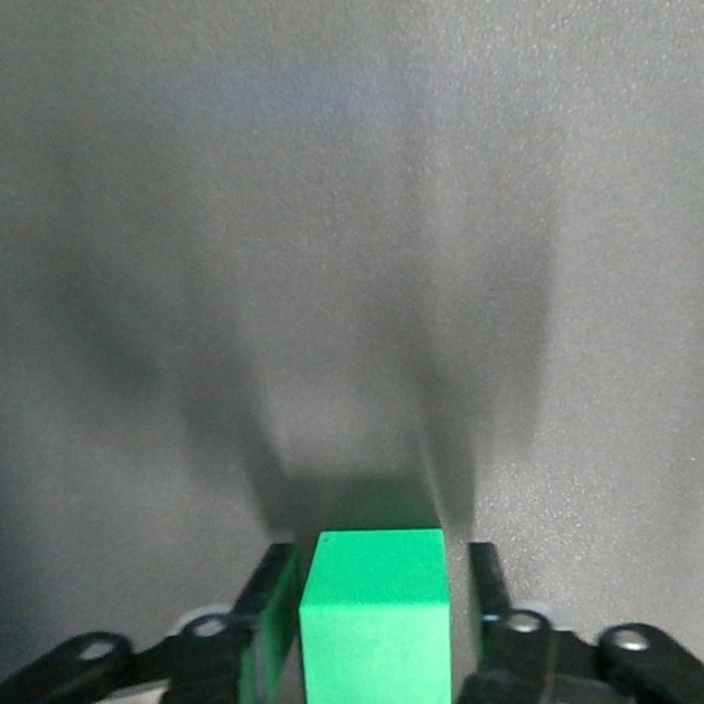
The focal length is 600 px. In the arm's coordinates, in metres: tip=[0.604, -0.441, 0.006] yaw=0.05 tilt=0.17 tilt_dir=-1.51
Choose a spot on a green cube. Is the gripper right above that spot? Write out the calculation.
Green cube: pixel (376, 600)
Going straight down, the gripper lands at: (383, 602)
Offset right in the picture ≈ 0.001 m
Offset up in the picture ≈ 0.018 m
Picture right, in the arm's axes = (cos(yaw), sin(yaw)) = (cos(0.05), sin(0.05)) = (0.999, 0.050)
Picture up, in the arm's axes = (-sin(yaw), cos(yaw)) = (-0.050, 0.999)
Move = offset right × picture right + offset up × picture up = 0.001 × (0.999, 0.050) + 0.018 × (-0.050, 0.999) = (0.000, 0.018) m
Target = tip + move = (0.604, -0.441) + (0.000, 0.018) = (0.604, -0.423) m
Distance to move = √(0.000² + 0.018²) = 0.018 m
Lined up (within 0.02 m)? 0.018 < 0.02, so yes
